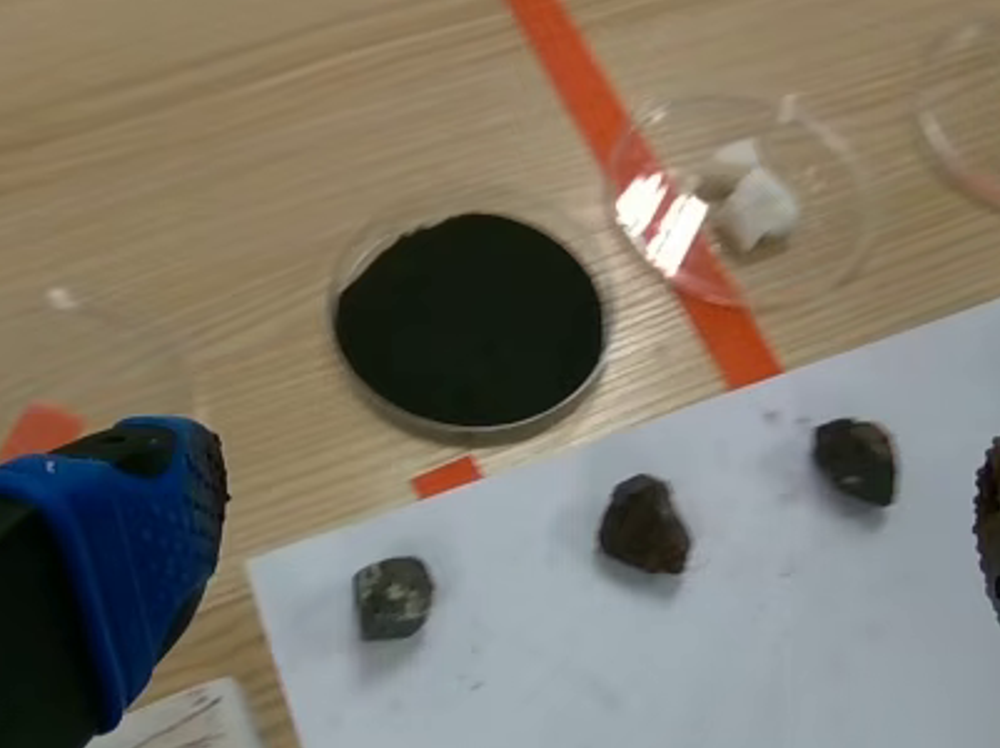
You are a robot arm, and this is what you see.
how wide is the dark rock at [647, 539], more than 58 millimeters? Yes or no? No.
